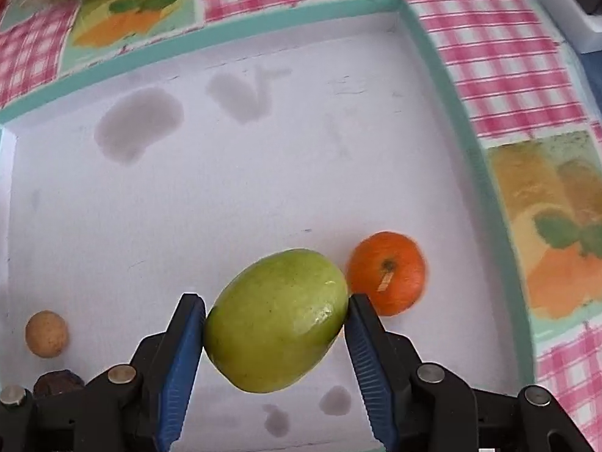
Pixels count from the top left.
### As a shutter curtain closes across the frame starting from the right, which is hidden last, the orange at (386, 268) or the green mango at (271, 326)?
the green mango

### Would pushing the orange at (386, 268) to the left, as seen from the camera, move it toward the green mango?
yes

